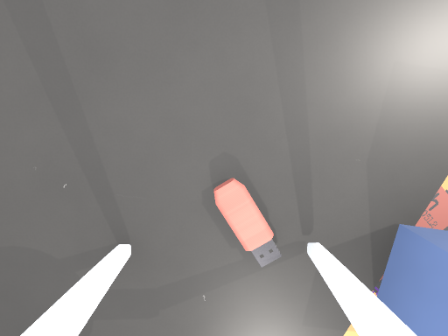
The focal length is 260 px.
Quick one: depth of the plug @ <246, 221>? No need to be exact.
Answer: 5 in
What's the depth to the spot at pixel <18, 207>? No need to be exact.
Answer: 5 in
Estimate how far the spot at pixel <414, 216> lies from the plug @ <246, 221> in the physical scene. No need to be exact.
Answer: 4 in
